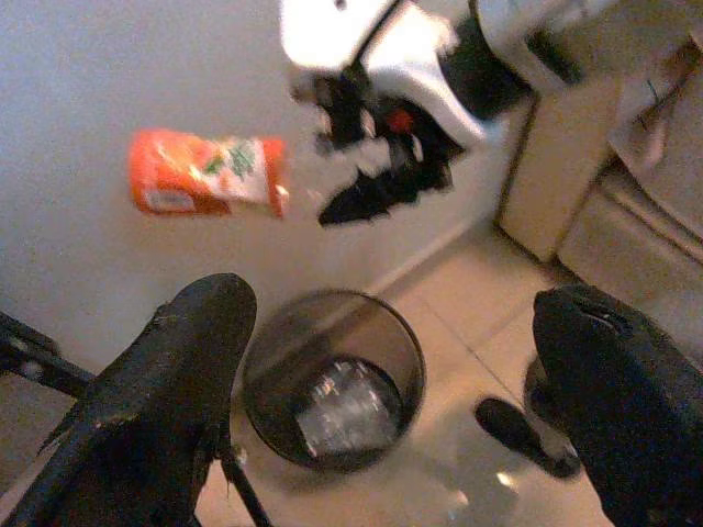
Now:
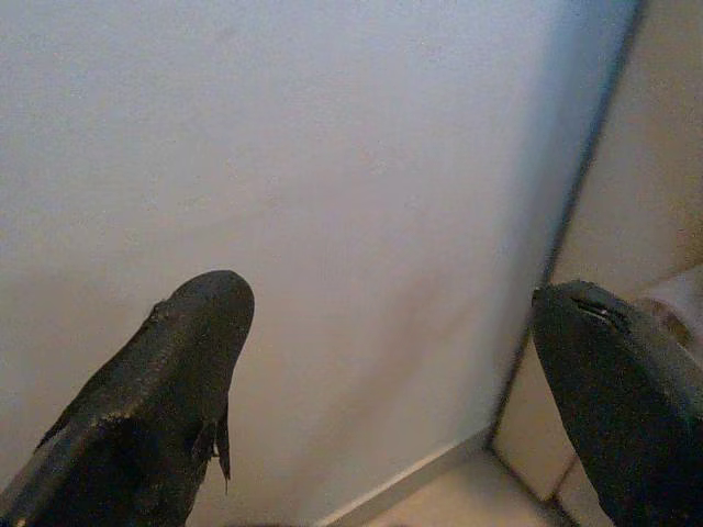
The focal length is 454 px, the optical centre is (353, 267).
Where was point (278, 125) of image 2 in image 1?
out of view
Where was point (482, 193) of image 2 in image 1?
out of view
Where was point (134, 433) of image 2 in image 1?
on the gripper
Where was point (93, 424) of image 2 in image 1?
on the gripper
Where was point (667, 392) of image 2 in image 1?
on the gripper
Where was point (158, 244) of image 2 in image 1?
out of view
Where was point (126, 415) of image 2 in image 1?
on the gripper
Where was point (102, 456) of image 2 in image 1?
on the gripper
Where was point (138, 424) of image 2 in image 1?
on the gripper
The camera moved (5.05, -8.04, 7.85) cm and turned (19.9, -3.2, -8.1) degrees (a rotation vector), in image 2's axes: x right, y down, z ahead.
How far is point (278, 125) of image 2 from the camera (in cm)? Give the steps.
Match in image 1: out of view, so can't triangulate
Depth by eye ~ 29.7 cm
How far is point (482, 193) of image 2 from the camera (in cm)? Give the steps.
Match in image 1: out of view, so can't triangulate
Depth by eye ~ 45.3 cm
